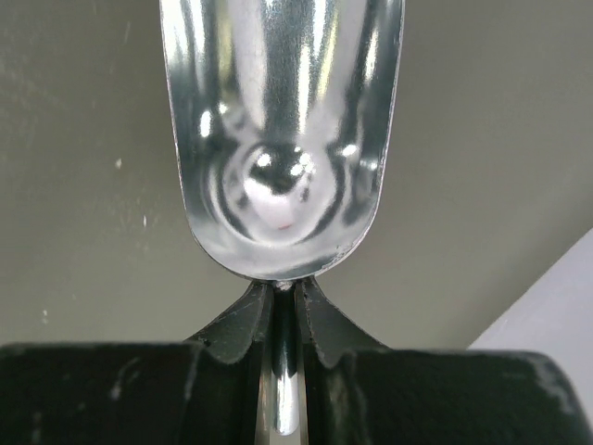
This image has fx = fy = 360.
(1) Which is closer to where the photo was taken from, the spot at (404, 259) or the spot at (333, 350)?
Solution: The spot at (333, 350).
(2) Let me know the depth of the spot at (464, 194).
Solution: 231 millimeters.
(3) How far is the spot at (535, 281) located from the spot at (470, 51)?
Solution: 251 millimeters.
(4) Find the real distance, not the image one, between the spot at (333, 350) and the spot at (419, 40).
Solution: 150 millimeters.
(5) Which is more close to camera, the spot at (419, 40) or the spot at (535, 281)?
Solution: The spot at (419, 40).
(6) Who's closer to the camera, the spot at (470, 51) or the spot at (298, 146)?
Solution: The spot at (298, 146).
